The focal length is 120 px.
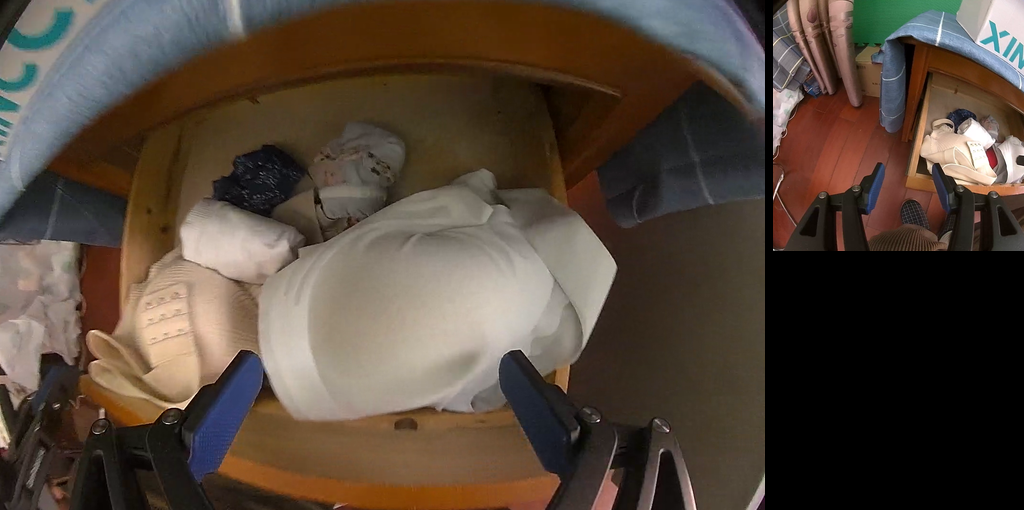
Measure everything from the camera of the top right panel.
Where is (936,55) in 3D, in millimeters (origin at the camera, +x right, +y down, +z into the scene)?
(61, -119, 168)

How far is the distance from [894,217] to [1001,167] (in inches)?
17.84

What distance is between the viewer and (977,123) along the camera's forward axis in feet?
0.72

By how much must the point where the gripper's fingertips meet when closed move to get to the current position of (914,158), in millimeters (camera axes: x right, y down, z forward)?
(17, 13, 68)

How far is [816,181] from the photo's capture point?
1.469ft

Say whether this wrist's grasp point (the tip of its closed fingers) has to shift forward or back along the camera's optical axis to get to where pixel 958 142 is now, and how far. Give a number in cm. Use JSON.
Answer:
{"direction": "forward", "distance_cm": 6.1}

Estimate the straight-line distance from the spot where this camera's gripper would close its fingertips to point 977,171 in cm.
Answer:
12.0

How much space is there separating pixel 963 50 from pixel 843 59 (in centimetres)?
42.0

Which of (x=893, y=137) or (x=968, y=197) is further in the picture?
(x=893, y=137)

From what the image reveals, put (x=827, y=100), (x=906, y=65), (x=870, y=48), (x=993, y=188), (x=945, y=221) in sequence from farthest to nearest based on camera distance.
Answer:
1. (x=827, y=100)
2. (x=870, y=48)
3. (x=945, y=221)
4. (x=906, y=65)
5. (x=993, y=188)

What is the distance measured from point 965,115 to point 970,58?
21.9cm

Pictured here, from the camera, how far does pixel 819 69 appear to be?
0.49 metres

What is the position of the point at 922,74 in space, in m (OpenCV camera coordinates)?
(0.044, -0.100, 0.214)

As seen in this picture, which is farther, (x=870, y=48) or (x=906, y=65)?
(x=870, y=48)

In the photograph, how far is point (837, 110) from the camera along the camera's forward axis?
0.63 metres

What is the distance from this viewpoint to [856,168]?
494mm

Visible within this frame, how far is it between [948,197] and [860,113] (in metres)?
0.62

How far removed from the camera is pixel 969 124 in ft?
0.74

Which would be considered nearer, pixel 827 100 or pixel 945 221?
pixel 945 221

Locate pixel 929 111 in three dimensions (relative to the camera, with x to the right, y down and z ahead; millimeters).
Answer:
(84, -38, 317)

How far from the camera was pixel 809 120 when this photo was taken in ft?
1.98

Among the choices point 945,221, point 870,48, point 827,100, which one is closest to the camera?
point 945,221

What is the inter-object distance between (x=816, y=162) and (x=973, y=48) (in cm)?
70.8

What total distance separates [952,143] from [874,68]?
0.46m

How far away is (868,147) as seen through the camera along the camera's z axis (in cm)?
53.9

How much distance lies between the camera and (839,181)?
463 millimetres

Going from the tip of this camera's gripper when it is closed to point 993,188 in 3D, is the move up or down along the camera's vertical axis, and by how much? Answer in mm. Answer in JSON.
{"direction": "down", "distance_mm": 49}
